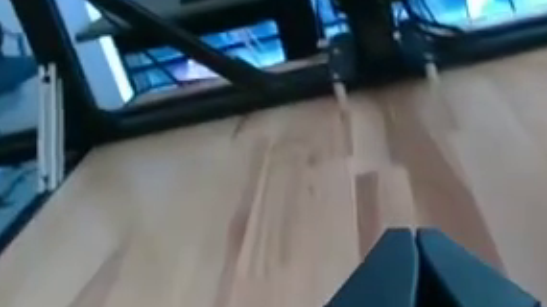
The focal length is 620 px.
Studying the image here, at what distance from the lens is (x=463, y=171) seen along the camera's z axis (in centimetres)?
48.2

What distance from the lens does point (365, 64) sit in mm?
711

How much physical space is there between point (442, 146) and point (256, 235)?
180mm

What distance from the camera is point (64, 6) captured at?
30.28 inches

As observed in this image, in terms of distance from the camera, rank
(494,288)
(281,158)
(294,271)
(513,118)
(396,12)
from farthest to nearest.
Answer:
(396,12) > (281,158) > (513,118) > (294,271) > (494,288)

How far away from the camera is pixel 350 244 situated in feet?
1.426

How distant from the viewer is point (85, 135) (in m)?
0.783

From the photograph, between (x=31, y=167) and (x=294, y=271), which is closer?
(x=294, y=271)

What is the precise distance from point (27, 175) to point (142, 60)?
22.3 cm

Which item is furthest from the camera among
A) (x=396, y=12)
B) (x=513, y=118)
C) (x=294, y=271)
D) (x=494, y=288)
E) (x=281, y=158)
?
(x=396, y=12)

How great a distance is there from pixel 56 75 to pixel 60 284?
1.061 ft

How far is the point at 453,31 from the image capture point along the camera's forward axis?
0.739 meters

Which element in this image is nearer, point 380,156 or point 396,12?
point 380,156

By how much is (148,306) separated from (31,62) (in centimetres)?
57.5

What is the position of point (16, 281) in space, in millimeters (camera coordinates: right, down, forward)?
(-201, 101, 528)

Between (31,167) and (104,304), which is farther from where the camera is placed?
(31,167)

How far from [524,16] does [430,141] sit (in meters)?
0.312

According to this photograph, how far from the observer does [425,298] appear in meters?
0.083

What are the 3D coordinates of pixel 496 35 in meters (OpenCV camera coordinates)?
(0.266, -0.141, 0.714)

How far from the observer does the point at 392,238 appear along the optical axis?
0.100 meters

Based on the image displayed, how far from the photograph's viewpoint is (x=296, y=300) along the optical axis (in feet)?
1.296

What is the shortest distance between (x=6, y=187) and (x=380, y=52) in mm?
447

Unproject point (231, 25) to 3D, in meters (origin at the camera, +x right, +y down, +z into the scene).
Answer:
(-0.077, -0.251, 1.252)
